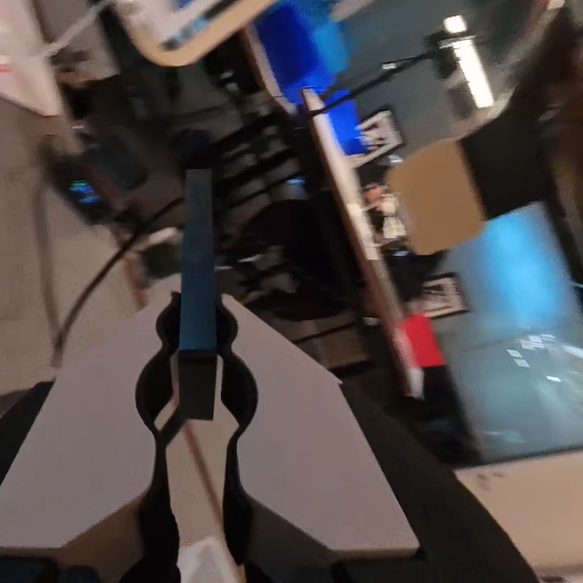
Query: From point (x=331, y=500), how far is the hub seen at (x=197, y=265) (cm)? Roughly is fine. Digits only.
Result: 9
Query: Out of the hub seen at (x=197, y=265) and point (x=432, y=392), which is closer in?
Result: hub seen at (x=197, y=265)
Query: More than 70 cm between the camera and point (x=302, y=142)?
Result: yes
